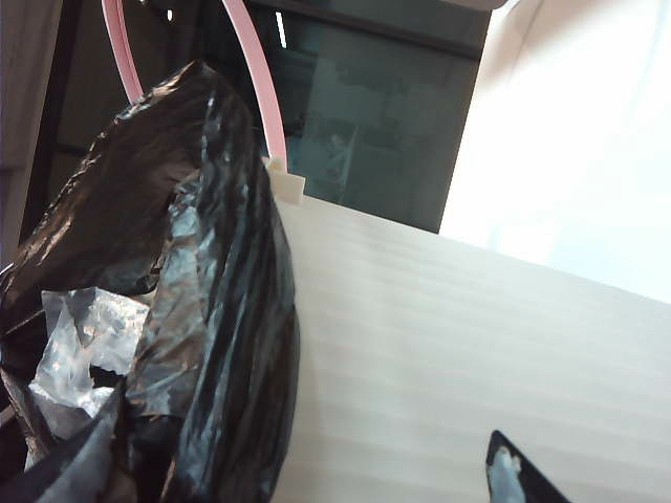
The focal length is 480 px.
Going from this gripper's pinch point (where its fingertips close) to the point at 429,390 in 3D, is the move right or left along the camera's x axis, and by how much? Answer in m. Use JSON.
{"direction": "right", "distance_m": 0.039}

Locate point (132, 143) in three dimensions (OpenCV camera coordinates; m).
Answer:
(-0.109, -0.056, 0.250)

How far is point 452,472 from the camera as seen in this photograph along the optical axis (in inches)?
6.05

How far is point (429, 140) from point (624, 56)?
2.619 metres

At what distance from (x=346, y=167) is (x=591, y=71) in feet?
8.307

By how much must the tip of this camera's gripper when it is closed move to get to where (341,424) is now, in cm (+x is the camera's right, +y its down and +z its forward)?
(0.9, 1.9, 5.7)

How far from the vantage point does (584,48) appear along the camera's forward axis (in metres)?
0.472

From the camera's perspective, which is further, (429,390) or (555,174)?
(555,174)

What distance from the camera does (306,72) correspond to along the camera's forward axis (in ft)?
9.507

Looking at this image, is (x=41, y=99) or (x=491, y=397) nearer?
(x=491, y=397)

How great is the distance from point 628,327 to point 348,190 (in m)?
2.778

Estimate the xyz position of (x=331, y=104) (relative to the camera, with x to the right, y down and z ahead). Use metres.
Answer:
(-0.060, -0.892, 2.919)

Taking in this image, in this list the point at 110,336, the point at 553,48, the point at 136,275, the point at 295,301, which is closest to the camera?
the point at 295,301

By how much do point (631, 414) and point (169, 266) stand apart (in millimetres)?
177

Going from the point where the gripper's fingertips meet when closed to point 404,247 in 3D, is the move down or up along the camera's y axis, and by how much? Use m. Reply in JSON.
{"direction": "up", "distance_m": 0.038}

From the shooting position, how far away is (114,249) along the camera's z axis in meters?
0.288

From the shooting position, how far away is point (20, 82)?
8.148 feet

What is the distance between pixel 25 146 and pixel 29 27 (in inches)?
24.30

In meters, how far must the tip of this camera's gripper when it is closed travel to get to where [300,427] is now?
0.055

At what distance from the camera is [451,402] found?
0.165m

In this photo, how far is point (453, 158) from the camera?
2975mm

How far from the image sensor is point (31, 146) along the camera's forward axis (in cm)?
268.6

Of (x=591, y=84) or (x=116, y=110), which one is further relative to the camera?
(x=116, y=110)

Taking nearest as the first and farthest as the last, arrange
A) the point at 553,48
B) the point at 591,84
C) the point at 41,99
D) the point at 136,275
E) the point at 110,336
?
the point at 110,336
the point at 136,275
the point at 591,84
the point at 553,48
the point at 41,99

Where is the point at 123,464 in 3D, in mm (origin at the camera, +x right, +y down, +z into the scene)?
(-42, 41, 92)

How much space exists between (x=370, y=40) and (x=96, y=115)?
67.50 inches

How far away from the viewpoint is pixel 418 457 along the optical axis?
0.153 metres
